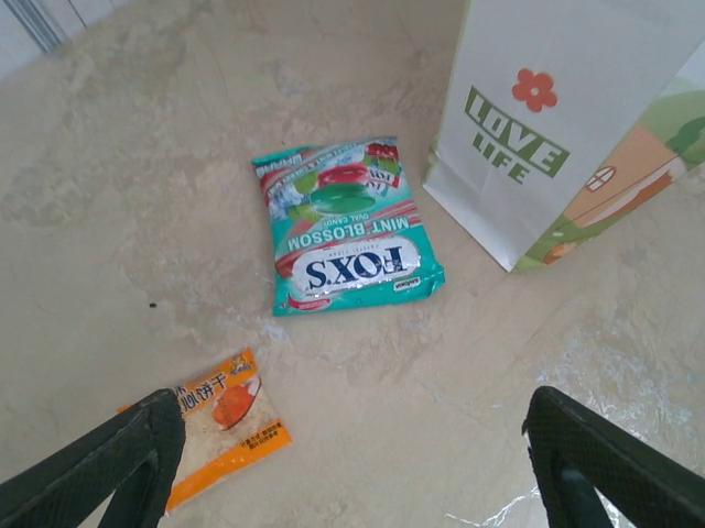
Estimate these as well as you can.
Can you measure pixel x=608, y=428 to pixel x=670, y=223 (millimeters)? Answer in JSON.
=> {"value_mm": 396}
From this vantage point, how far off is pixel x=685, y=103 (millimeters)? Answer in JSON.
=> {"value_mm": 193}
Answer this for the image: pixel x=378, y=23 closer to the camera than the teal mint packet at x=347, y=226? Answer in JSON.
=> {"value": false}
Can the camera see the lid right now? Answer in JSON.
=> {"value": false}
